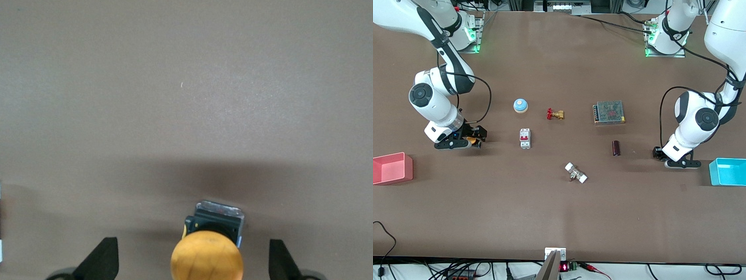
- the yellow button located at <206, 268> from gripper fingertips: 1 inch
